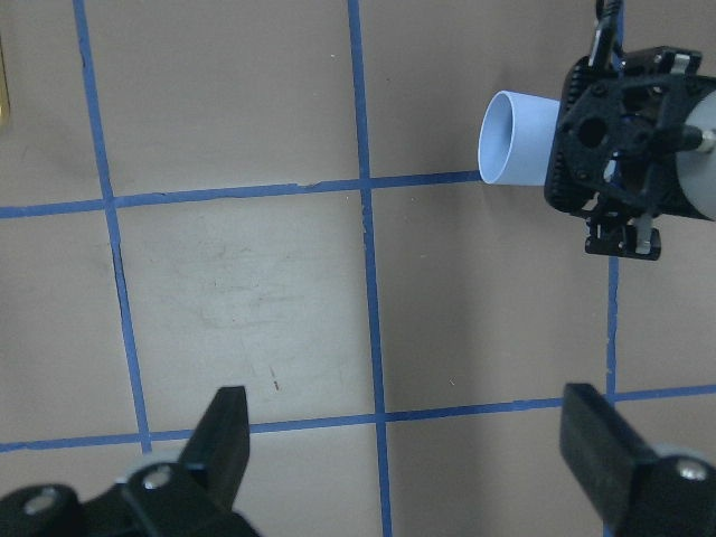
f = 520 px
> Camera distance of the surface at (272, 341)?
519 mm
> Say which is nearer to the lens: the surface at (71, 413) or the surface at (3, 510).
The surface at (3, 510)
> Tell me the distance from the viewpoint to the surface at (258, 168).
486 mm
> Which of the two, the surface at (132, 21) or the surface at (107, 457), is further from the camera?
The surface at (107, 457)
